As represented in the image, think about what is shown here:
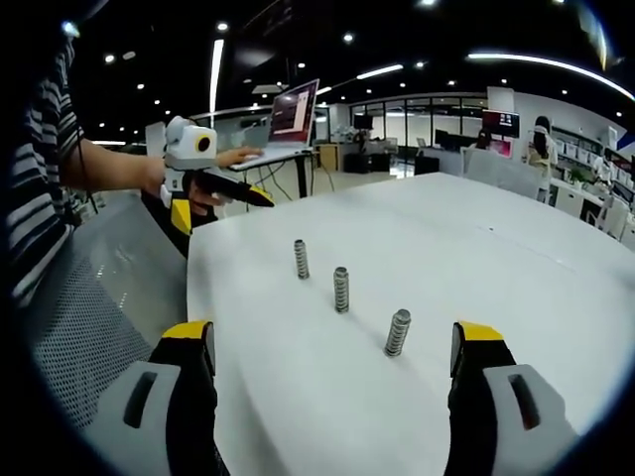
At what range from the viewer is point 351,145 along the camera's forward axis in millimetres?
4848

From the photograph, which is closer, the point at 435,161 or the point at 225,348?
the point at 225,348

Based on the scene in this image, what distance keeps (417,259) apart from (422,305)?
10.9 cm

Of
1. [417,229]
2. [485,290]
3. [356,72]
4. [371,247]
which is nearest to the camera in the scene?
[485,290]

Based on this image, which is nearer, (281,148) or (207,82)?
(281,148)

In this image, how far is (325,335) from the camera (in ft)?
0.67

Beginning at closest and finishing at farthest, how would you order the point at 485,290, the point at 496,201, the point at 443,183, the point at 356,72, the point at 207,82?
the point at 485,290 < the point at 496,201 < the point at 443,183 < the point at 207,82 < the point at 356,72

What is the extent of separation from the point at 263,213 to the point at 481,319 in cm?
54.9

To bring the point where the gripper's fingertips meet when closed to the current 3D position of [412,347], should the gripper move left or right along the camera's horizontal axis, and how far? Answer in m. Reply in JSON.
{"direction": "right", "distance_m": 0.084}

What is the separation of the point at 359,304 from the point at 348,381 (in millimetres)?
102

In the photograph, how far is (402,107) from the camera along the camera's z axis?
15.603 ft

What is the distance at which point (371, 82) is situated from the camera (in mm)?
4626

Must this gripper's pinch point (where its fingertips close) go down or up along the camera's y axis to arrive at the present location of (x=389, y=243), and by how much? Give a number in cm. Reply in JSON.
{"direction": "up", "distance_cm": 4.9}

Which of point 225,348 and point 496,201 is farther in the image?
point 496,201

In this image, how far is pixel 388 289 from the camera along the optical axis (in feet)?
0.86

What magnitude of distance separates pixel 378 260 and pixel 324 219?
20.6 cm

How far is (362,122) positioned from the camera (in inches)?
174.54

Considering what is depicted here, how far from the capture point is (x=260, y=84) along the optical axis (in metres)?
3.97

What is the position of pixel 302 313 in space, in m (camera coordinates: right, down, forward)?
(-0.026, 0.091, 0.235)

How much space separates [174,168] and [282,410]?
31.7 centimetres

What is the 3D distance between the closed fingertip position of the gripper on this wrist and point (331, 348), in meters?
0.08

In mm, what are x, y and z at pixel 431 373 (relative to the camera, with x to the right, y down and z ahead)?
(98, 126, 145)

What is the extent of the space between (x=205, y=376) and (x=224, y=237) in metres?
0.43

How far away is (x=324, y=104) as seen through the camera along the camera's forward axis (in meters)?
5.32

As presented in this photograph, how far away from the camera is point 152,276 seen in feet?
0.81

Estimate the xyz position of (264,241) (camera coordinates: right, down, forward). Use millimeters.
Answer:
(-122, 11, 417)

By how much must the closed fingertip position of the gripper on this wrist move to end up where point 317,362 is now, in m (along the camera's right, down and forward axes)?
(-0.010, 0.058, 0.049)
